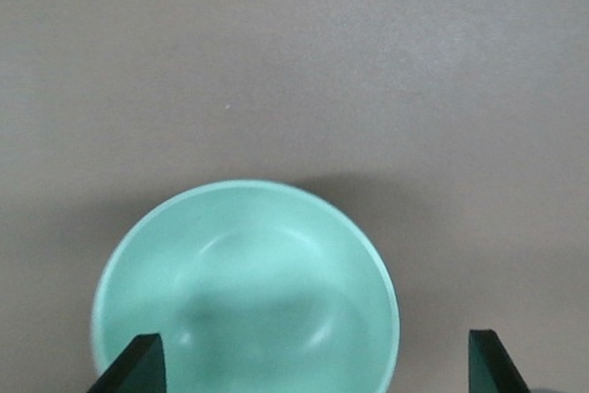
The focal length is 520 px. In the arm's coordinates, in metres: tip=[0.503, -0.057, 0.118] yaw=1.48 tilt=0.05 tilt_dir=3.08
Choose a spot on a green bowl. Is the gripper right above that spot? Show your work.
Green bowl: at (244, 319)
Going straight down, the gripper lands at: (328, 258)
Error right in the image ≈ -0.044 m
Error up in the image ≈ -0.032 m
Image right, in the arm's axes = (cos(yaw), sin(yaw)) = (cos(1.48), sin(1.48)) = (0.091, 0.996)
Image up, in the arm's axes = (-sin(yaw), cos(yaw)) = (-0.996, 0.091)
Move = error right × image right + error up × image up = -0.044 × (0.091, 0.996) + (-0.032) × (-0.996, 0.091) = (0.028, -0.047) m
Goal = tip + move = (0.503, -0.057) + (0.028, -0.047) = (0.531, -0.104) m
Distance to move = √(0.028² + (-0.047)²) = 0.055 m
Lined up (within 0.02 m)? 0.055 ≥ 0.02, so no
